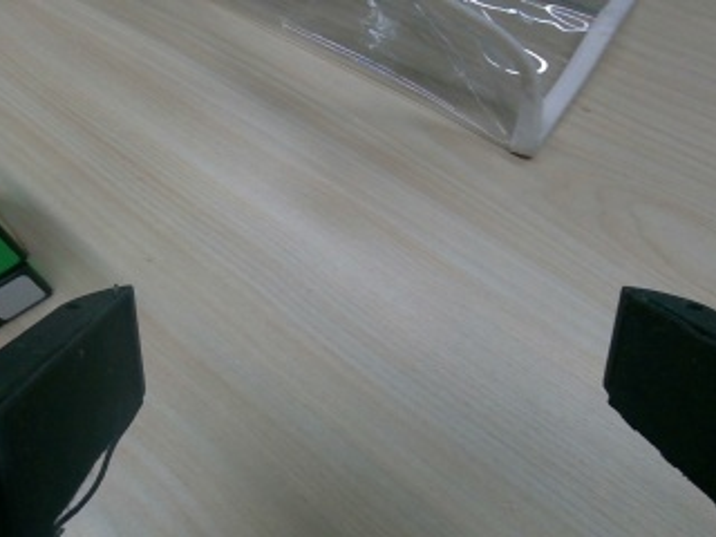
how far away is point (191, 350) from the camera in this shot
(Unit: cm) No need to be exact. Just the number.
15
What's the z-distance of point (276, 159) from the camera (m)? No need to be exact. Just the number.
0.20
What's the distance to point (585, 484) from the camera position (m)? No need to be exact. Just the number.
0.14
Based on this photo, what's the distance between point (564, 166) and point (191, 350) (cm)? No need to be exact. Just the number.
16
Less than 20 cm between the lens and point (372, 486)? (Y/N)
Y
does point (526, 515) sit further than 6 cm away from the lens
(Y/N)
Y
